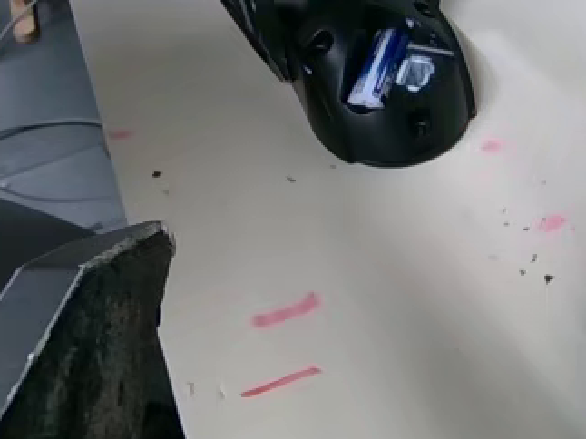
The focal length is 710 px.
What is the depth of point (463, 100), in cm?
24.4
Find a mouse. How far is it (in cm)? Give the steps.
Pixel: (381, 80)
Opposite edges: (293, 85), (446, 23)
Apparent size = √((446 − 293)² + (85 − 23)²) = 165 px
True size ≈ 5.8 cm
Depth = focal length × true size / apparent size = 710 × 5.8 / 165 = 25.0 cm
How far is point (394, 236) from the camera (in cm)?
22.4
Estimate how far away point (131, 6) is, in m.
0.30
